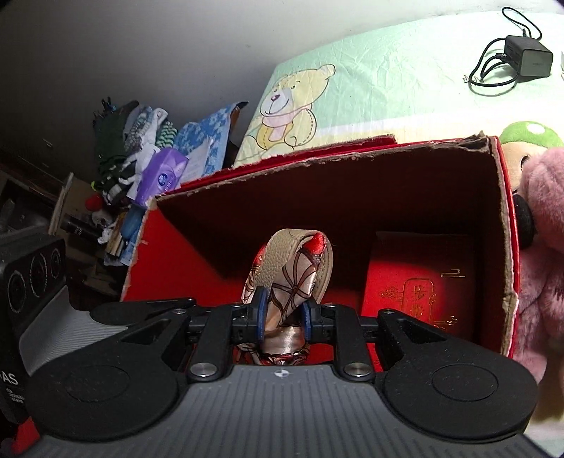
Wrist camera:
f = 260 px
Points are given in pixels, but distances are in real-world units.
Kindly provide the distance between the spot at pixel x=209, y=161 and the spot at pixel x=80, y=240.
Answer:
87.6 cm
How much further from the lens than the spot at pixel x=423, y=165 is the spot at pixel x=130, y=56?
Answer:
40.3 cm
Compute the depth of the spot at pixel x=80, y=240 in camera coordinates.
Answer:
91.6 cm
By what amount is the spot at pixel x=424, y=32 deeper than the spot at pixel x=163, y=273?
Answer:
4.0 cm
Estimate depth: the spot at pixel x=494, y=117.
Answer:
19.8 cm
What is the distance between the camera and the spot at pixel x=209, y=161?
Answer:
51.3 cm
